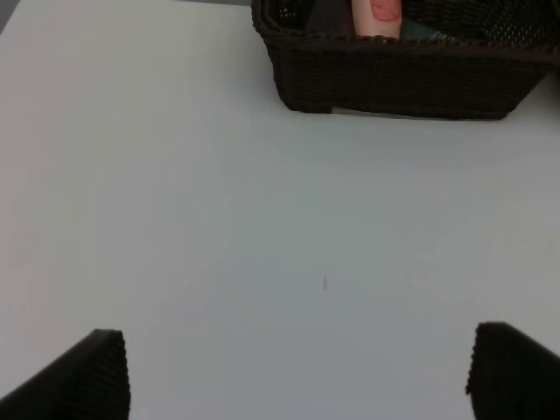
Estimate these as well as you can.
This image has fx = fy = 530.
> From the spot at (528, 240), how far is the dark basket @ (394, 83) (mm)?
182 millimeters
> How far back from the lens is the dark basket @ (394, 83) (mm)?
494 millimeters
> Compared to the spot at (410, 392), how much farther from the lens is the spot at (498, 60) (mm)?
78 millimeters
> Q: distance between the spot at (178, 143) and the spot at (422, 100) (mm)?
237 millimeters
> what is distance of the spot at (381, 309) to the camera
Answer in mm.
418 millimeters
